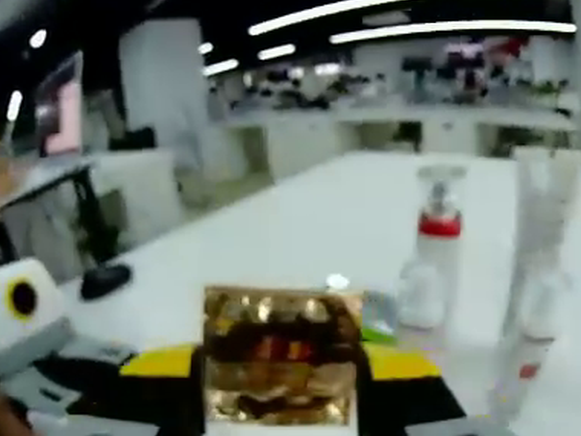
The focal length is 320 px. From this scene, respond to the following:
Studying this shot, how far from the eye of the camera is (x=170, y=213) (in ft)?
7.169

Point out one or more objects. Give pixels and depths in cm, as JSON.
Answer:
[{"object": "gold sachet", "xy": [279, 354], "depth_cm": 10.8}]

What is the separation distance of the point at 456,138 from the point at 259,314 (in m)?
2.380

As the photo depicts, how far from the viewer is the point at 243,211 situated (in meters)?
0.718

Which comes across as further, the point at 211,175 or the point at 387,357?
the point at 211,175

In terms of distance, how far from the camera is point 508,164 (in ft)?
2.616

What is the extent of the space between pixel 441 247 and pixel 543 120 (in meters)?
2.507

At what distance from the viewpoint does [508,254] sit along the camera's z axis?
1.289ft

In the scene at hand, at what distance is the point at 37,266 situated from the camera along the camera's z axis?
0.174 meters

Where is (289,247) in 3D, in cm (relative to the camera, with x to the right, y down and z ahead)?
(-0.1, 4.8, 53.1)

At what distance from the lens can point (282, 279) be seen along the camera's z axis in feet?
1.446

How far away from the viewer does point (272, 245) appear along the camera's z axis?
0.544m

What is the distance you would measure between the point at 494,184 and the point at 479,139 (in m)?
1.707

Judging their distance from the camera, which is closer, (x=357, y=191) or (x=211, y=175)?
(x=357, y=191)

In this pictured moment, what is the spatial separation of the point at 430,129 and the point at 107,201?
90.18 inches

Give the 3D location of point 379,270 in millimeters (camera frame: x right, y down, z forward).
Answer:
(121, 71, 425)

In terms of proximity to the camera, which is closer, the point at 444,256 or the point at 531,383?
the point at 531,383

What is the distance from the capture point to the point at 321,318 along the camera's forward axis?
112mm
